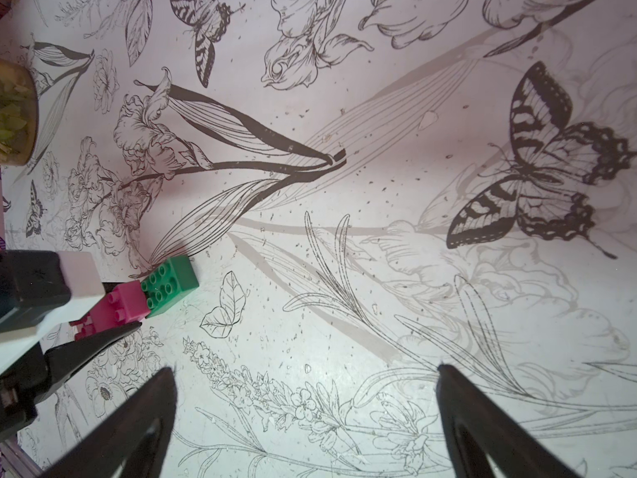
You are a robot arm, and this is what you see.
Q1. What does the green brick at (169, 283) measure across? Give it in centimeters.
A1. Around 3.5 centimeters across.

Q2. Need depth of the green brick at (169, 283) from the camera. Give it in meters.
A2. Maybe 0.245 meters.

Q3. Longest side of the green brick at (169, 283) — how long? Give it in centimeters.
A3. About 5.1 centimeters, I think.

